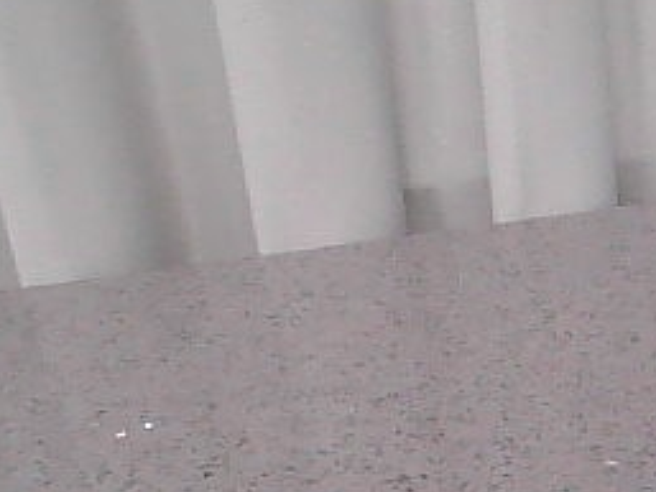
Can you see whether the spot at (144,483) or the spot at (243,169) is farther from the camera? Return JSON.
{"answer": "spot at (243,169)"}
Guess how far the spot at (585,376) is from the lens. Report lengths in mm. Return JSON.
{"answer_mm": 515}
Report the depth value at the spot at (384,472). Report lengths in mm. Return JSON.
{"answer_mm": 474}
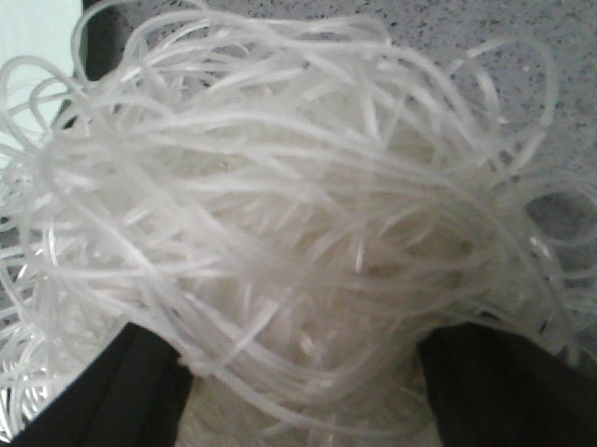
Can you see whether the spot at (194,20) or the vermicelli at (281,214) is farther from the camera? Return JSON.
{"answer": "spot at (194,20)"}
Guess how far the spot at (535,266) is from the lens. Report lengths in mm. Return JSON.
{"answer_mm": 123}
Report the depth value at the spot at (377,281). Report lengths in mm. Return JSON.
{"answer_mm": 94}
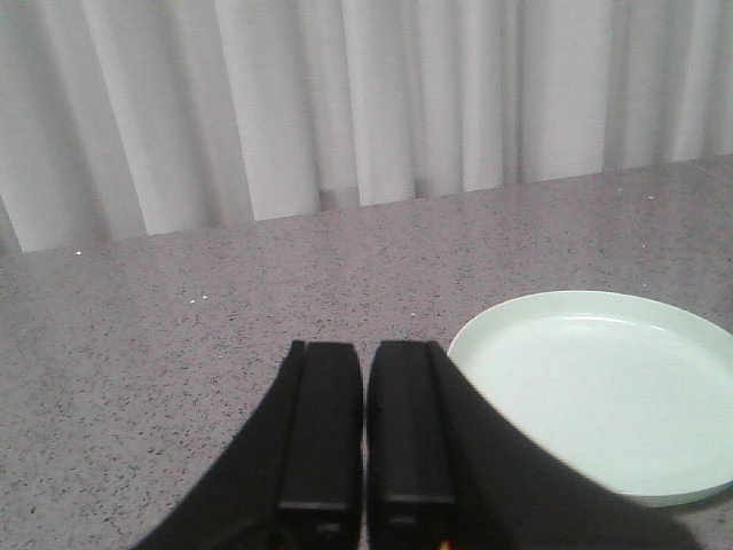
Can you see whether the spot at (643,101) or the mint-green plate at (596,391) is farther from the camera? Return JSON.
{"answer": "spot at (643,101)"}
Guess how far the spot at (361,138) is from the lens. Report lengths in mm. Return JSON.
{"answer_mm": 669}
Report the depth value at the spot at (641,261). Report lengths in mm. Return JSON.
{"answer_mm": 494}
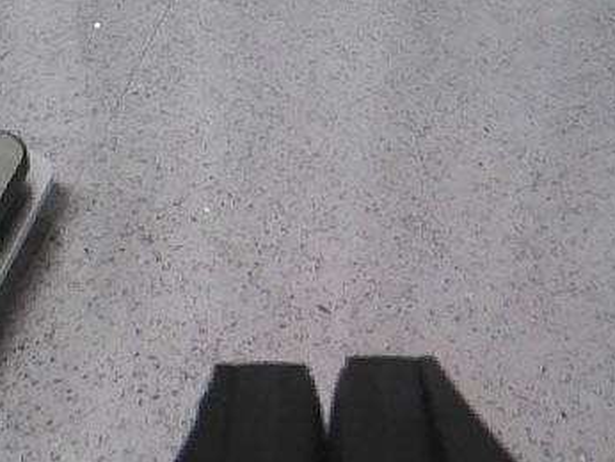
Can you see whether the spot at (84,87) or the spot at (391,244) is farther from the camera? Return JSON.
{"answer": "spot at (84,87)"}
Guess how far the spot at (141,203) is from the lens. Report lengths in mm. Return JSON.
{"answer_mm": 406}
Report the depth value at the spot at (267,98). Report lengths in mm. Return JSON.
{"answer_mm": 482}
